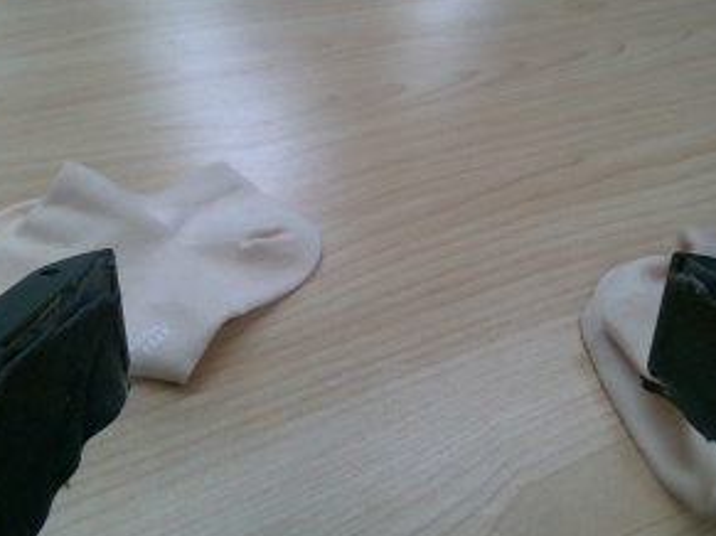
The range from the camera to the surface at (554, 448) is 159 millimetres.
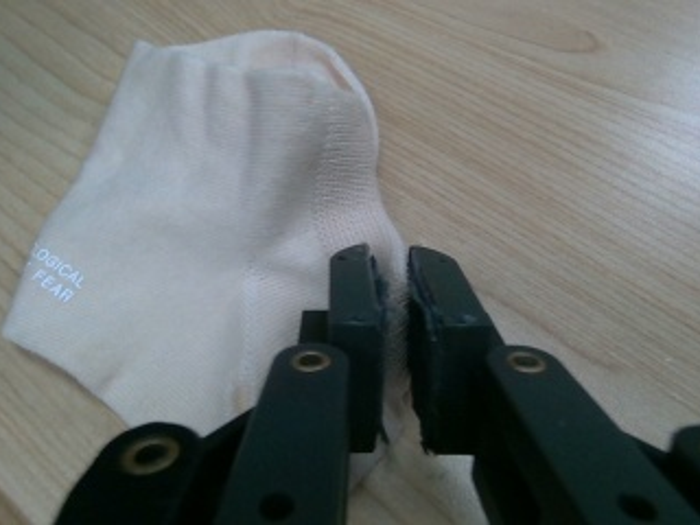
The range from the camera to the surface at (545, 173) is 130 millimetres.
